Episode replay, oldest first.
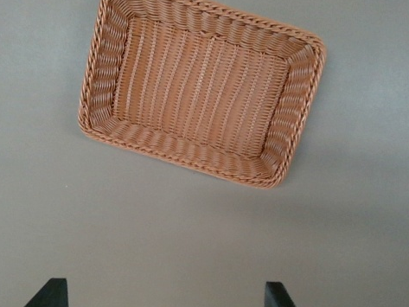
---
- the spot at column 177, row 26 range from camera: 55.5 centimetres
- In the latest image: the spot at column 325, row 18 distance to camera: 56.3 centimetres
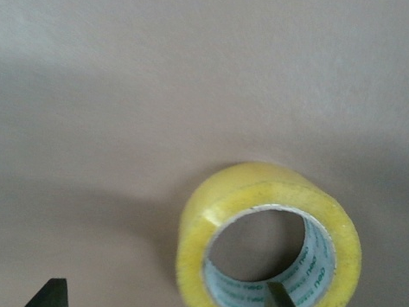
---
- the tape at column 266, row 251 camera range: 24.8 centimetres
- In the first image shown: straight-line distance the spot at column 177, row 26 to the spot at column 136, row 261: 42.9 centimetres
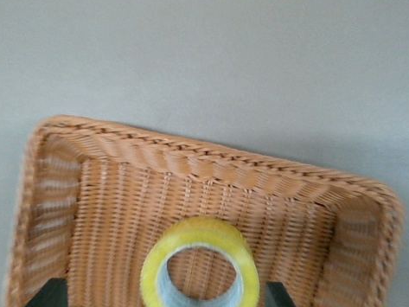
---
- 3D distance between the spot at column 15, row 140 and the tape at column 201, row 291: 26.6 centimetres
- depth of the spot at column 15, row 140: 36.3 centimetres
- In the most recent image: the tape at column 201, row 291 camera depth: 36.1 centimetres
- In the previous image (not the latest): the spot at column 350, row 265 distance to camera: 20.1 centimetres
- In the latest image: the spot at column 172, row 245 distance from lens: 30.9 centimetres
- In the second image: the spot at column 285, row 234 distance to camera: 24.6 centimetres
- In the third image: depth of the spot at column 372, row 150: 35.4 centimetres
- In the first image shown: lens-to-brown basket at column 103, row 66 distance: 53.3 centimetres
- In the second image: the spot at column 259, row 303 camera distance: 22.7 centimetres
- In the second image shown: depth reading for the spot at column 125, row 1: 21.1 centimetres
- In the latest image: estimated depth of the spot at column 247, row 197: 35.3 centimetres
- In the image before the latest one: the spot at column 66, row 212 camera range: 23.2 centimetres
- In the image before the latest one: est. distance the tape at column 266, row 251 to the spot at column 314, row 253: 3.5 centimetres
